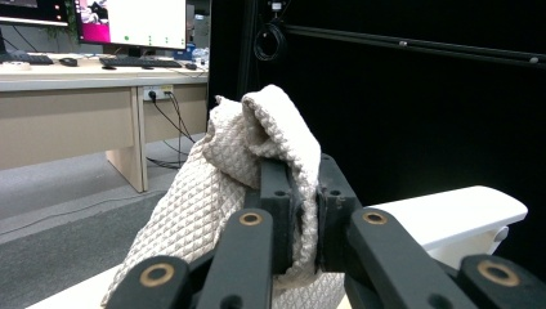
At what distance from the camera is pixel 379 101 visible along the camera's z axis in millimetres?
1130

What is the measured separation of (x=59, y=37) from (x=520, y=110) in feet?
16.131

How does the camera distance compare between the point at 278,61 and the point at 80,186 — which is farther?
the point at 80,186

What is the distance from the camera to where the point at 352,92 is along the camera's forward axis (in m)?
1.195

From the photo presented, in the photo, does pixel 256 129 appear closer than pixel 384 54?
Yes

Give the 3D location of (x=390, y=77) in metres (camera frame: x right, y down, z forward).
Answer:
(0.458, -0.299, 1.081)

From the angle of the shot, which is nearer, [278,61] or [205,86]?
[278,61]

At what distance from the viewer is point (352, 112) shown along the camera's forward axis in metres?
1.217

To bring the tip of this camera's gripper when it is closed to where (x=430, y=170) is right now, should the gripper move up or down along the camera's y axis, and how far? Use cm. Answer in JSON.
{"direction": "down", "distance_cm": 5.2}

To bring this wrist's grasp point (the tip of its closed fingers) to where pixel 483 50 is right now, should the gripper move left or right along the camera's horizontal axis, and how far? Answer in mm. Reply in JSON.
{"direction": "right", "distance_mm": 648}

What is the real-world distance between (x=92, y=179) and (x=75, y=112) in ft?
2.165

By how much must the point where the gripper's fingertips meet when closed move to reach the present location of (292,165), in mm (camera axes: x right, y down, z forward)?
(-3, -4, -17)

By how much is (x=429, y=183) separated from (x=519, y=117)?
348 mm

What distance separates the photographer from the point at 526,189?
34.77 inches

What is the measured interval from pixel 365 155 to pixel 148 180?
1.421m

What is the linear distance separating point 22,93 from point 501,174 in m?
1.840

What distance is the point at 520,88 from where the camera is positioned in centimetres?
83.9

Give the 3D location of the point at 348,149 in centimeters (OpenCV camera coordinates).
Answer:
(34.2, -2.2, 126.7)

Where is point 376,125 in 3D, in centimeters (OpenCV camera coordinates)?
(43.0, -12.2, 115.6)

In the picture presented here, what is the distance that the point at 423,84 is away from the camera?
1011mm

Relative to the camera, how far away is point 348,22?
1.151 metres

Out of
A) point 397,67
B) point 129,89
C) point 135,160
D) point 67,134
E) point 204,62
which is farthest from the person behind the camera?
point 204,62

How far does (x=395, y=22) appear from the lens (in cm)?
103.4

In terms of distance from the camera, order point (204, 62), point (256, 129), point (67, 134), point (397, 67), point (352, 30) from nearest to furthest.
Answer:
point (256, 129)
point (397, 67)
point (352, 30)
point (67, 134)
point (204, 62)

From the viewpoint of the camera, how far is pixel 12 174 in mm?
1755

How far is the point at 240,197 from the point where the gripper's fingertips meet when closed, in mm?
31

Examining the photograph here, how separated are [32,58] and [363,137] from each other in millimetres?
1607
